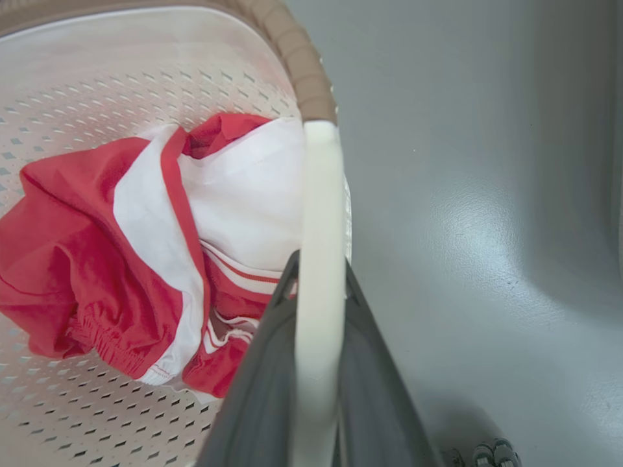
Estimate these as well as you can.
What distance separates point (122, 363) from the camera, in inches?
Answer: 8.3 in
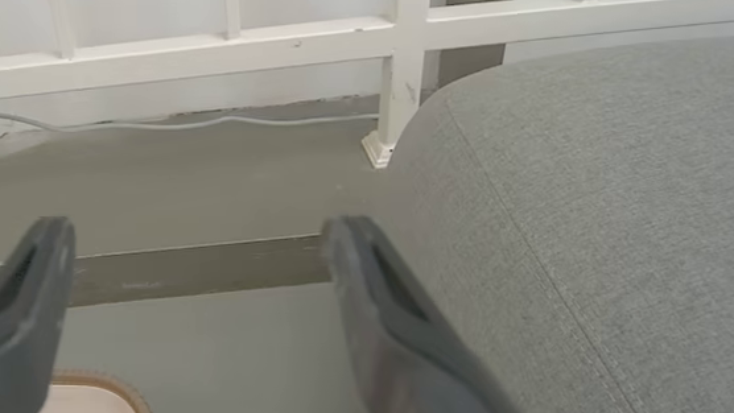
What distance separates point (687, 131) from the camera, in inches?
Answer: 15.8 in
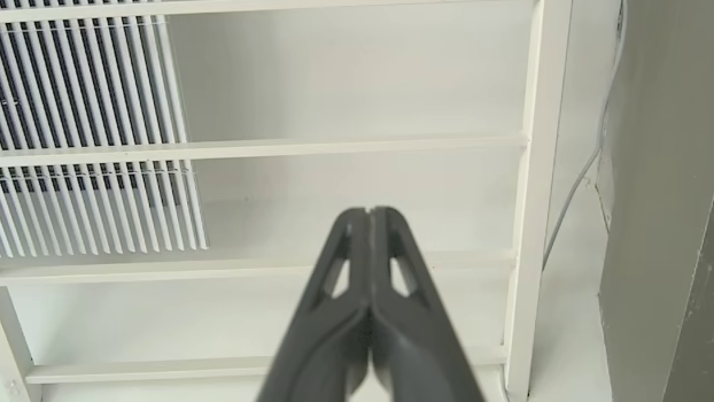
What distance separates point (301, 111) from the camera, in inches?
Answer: 40.3 in
